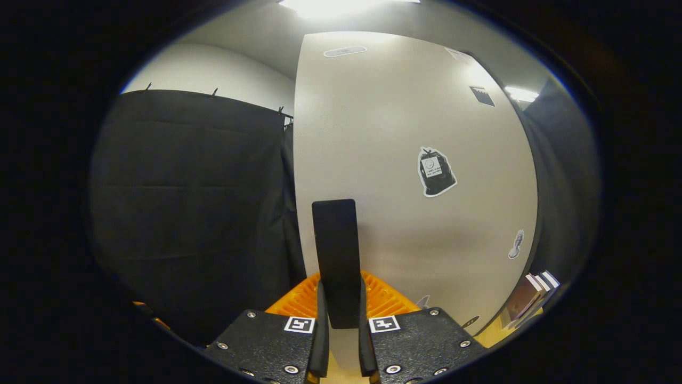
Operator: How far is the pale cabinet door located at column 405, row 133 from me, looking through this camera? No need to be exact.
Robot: The camera is 0.17 m from the pale cabinet door located at column 405, row 133.
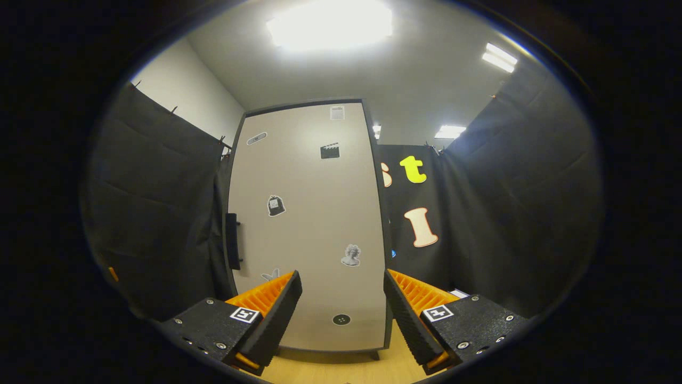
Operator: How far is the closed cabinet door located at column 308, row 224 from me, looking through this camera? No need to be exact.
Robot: The camera is 0.36 m from the closed cabinet door located at column 308, row 224.
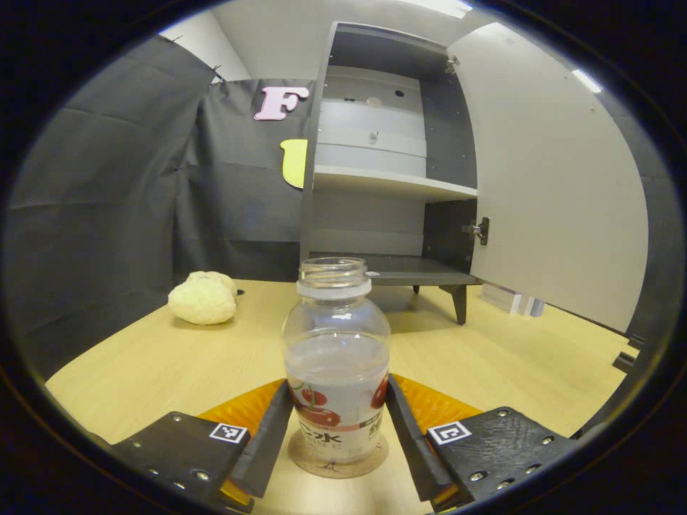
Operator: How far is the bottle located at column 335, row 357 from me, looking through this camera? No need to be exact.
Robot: The camera is 0.10 m from the bottle located at column 335, row 357.
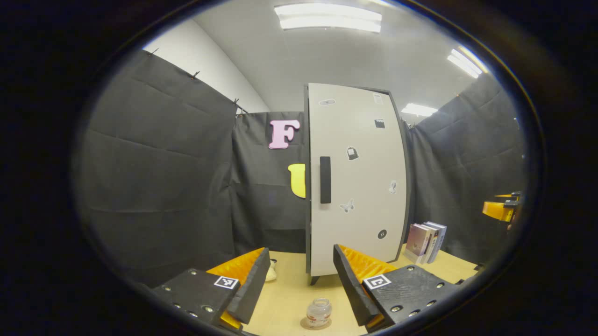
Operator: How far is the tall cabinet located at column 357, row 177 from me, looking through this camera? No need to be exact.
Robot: The camera is 0.44 m from the tall cabinet located at column 357, row 177.
